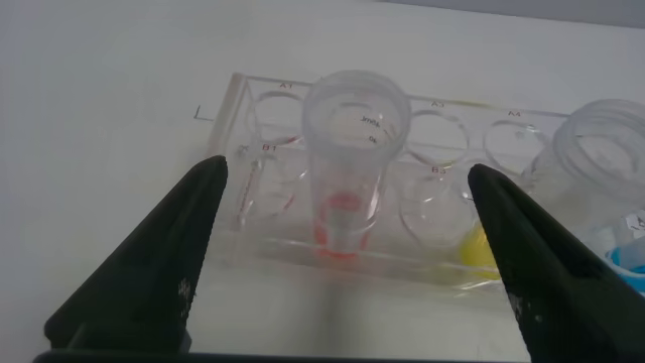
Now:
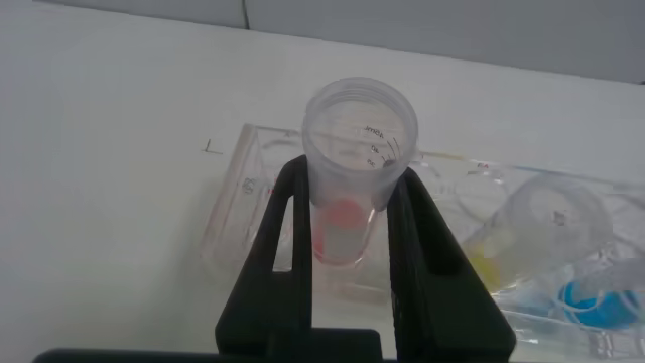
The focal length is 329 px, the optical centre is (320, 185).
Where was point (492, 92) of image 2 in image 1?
[519, 31]
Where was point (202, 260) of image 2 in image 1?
hidden
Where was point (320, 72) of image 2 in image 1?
[320, 15]
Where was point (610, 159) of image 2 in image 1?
out of view
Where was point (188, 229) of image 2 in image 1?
hidden
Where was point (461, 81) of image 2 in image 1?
[482, 20]
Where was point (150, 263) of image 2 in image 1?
hidden
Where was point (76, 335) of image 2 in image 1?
hidden
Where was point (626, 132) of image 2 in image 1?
out of view
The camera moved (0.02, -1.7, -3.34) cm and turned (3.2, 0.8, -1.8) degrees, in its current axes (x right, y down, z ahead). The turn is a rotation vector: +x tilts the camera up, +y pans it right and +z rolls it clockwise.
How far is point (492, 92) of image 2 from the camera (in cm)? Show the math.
Same point in image 1: (519, 31)
Lens distortion: small
With the camera's turn undone = (519, 31) rotated by (-3.2, -0.8, 1.8) degrees = (513, 60)
Parallax in y = 60 - 92 = -32 px
Pixels from centre = 60 - 185 = -125 px
Depth = (focal length × move down - pixels from centre × move ahead) / parallax = (329 × (-1.7) - (-125) × (-3.34)) / (-32) = (-559.3 - 417.5) / (-32) = -976.8 / (-32) = 30.5 cm
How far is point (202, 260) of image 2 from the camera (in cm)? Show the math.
Same point in image 1: hidden, so can't triangulate
Depth by eye ≈ 21.5 cm
